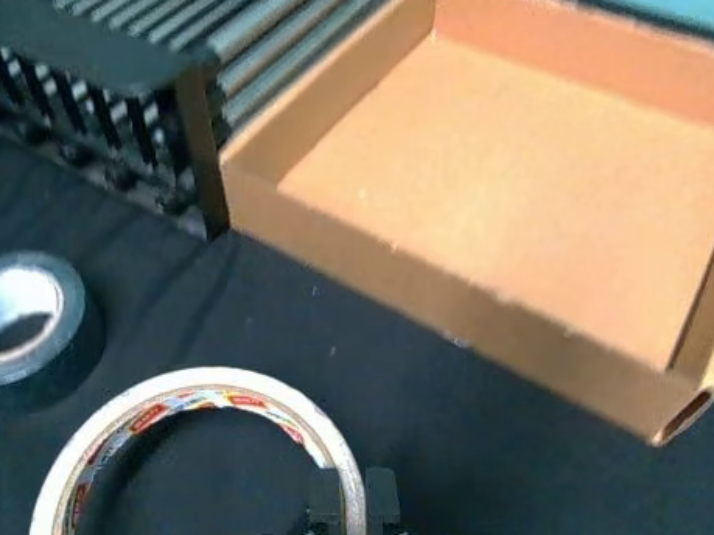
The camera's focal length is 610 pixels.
Between the spot at (610,461) and the spot at (388,162), the one that lies farther from the camera is the spot at (388,162).
The distance separating the spot at (459,100) and the spot at (388,162) is roughly 6.7 cm.
From the spot at (442,439) to the spot at (469,416) it is 1.4 cm.
